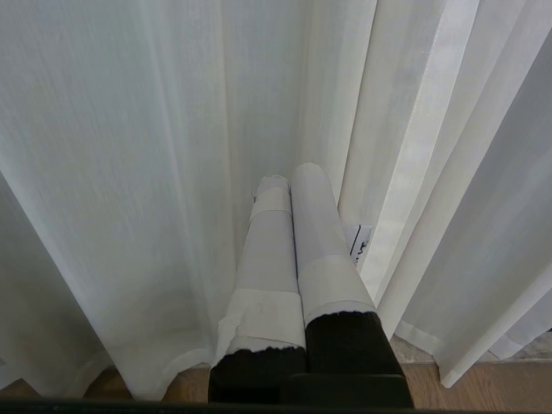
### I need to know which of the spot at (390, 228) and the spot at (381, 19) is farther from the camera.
the spot at (390, 228)

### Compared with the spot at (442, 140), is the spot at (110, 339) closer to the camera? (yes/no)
no

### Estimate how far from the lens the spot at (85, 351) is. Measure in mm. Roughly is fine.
798 millimetres

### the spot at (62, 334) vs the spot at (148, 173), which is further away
the spot at (62, 334)

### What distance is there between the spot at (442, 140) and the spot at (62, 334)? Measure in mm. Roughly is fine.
763 millimetres

